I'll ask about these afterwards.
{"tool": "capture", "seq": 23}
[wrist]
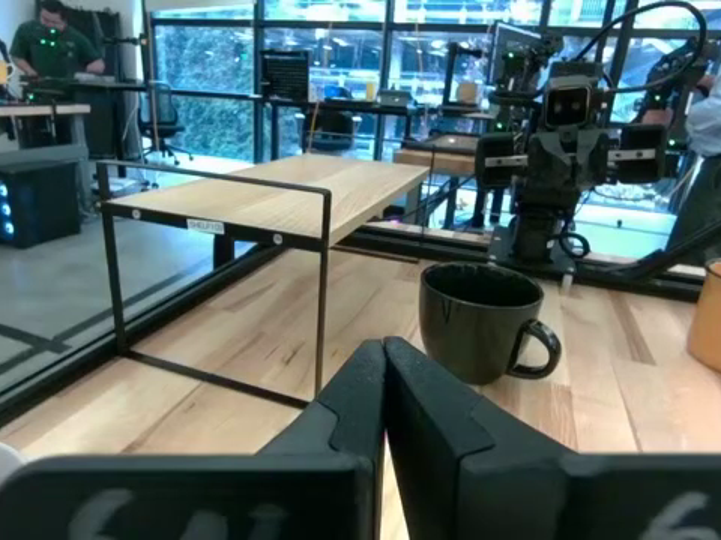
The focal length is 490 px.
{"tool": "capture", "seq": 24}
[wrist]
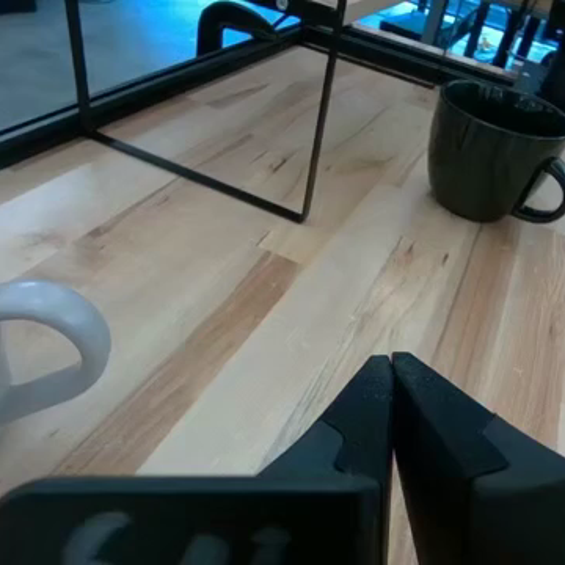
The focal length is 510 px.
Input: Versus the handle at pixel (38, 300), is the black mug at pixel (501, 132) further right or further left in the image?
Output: Right
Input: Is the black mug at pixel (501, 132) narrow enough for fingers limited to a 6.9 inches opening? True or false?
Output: True
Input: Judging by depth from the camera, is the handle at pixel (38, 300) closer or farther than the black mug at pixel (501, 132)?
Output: Closer
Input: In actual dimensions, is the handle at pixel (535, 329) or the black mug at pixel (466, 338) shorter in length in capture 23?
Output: The handle
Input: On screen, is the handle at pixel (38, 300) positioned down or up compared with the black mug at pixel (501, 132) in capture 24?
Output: Down
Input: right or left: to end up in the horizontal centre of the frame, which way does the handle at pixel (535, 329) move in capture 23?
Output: Left
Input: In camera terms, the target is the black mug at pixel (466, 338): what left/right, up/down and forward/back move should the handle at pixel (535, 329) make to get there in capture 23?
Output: Left: 2.3 inches; down: 0.3 inches; forward: 0.0 inches
